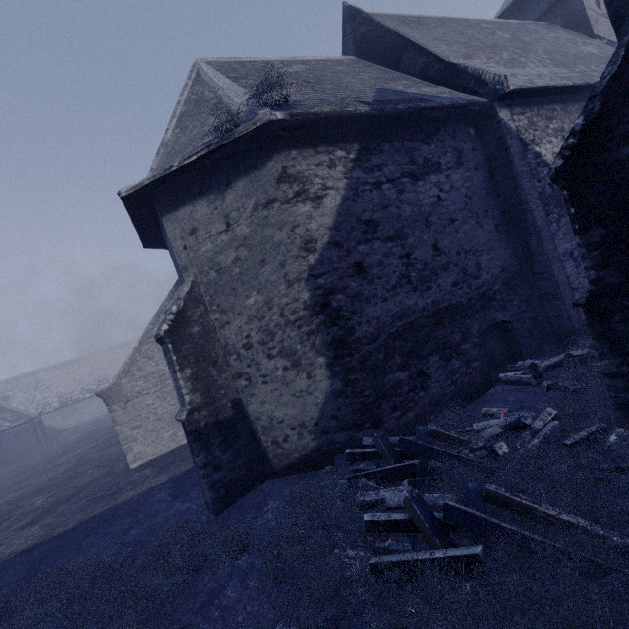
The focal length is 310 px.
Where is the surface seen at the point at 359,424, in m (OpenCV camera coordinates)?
(0.94, 2.31, 6.63)

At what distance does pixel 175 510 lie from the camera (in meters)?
7.59

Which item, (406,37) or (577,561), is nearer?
(577,561)

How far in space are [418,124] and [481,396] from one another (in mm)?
7000

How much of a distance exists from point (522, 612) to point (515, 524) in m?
1.01

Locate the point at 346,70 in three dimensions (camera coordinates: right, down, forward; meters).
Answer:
(1.01, -7.72, 9.94)

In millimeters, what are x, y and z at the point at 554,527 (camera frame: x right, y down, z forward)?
(2595, 2298, 3396)

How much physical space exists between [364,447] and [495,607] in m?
3.61

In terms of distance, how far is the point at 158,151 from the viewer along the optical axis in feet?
25.6

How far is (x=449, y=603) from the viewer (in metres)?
2.83

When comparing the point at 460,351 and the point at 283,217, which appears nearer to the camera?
the point at 283,217

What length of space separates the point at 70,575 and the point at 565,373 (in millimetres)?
10241

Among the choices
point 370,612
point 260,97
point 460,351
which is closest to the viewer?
point 370,612

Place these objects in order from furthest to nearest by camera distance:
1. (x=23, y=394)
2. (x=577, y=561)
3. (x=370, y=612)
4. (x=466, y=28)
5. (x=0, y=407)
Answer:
(x=23, y=394), (x=0, y=407), (x=466, y=28), (x=370, y=612), (x=577, y=561)

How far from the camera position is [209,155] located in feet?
21.4

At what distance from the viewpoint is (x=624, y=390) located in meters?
4.42

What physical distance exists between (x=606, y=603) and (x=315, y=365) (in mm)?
4980

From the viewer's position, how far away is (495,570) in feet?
10.2

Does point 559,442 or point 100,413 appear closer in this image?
point 559,442

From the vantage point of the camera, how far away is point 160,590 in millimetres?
4582

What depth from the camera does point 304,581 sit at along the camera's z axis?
394cm

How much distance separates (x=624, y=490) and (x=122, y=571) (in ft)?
24.3

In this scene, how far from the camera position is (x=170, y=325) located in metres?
6.86
